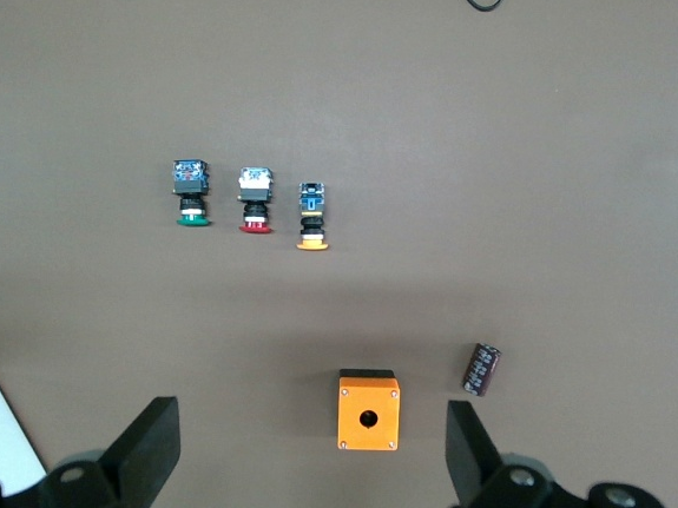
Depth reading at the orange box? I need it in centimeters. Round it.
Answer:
54 cm
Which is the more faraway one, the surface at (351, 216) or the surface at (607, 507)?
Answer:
the surface at (351, 216)
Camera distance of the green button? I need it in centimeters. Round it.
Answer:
55 cm
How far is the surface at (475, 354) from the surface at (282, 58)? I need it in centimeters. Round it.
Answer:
45 cm
